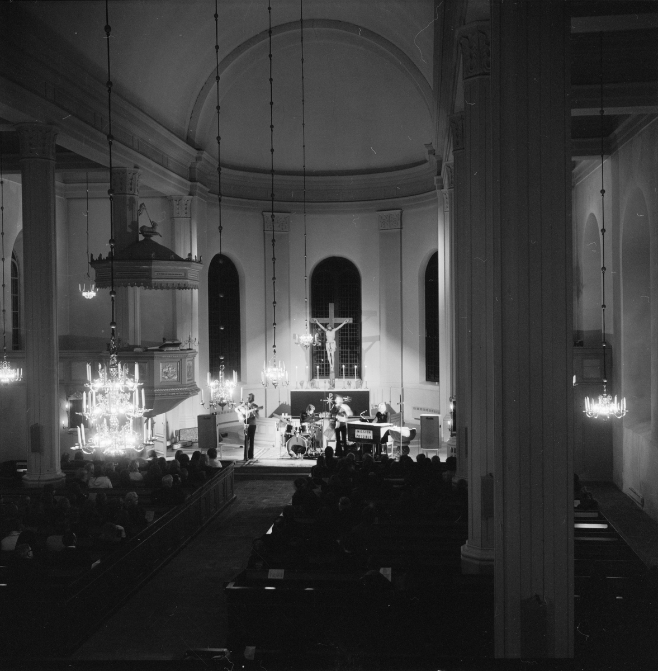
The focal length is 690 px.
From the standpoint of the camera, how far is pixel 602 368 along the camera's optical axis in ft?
54.0

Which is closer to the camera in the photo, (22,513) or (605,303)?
(22,513)

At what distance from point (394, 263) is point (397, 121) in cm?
447

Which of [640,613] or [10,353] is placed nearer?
[640,613]

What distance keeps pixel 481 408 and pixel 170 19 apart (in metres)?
12.0

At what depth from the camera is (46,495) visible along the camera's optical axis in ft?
36.2

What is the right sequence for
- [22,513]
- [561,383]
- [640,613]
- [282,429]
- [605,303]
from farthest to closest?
[282,429] > [605,303] > [22,513] > [640,613] > [561,383]

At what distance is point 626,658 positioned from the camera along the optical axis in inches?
236

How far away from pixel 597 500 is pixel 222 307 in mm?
13129

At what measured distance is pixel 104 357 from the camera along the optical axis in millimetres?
17484

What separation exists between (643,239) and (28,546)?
12.7 m

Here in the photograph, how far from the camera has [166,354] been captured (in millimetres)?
16969

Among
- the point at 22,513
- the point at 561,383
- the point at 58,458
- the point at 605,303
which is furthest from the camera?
the point at 605,303

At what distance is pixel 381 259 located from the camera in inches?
906

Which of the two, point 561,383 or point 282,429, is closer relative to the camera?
point 561,383

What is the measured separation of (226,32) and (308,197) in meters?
6.56

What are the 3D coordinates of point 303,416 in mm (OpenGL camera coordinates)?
(-716, -2265, -19312)

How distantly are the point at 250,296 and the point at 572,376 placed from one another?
61.0 feet

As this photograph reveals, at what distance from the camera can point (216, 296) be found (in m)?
22.8

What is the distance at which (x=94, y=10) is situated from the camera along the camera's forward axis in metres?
13.2

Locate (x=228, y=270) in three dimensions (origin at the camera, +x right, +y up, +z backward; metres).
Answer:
(-3.32, 2.14, -23.03)

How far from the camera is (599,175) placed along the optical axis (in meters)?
16.2

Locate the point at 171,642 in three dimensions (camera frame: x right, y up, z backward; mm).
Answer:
(-1921, -3737, -8453)
